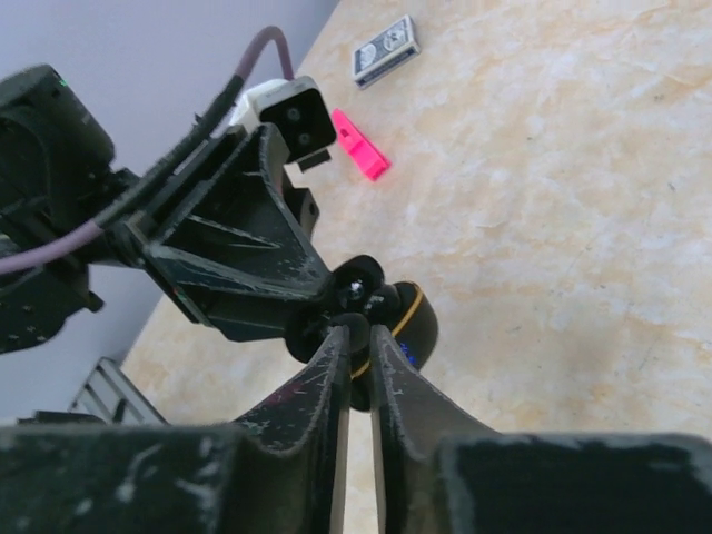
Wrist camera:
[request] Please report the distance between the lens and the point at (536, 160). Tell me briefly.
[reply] The point at (536, 160) sits about 40.3 cm away.
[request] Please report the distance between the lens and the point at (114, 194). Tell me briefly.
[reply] The point at (114, 194) sits about 27.5 cm away.
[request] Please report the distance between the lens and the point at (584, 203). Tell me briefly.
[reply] The point at (584, 203) sits about 35.7 cm away.
